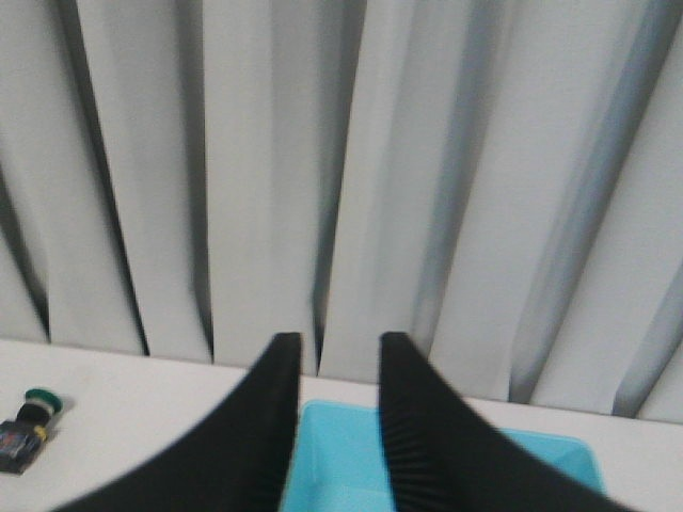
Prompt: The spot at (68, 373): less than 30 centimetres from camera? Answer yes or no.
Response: no

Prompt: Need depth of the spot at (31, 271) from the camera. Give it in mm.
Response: 608 millimetres

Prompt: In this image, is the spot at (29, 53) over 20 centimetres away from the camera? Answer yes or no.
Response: yes

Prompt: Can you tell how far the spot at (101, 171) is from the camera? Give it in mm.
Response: 519 millimetres

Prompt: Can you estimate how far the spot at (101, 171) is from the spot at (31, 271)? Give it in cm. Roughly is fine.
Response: 18 centimetres

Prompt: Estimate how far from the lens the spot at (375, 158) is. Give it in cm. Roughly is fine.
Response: 43 centimetres

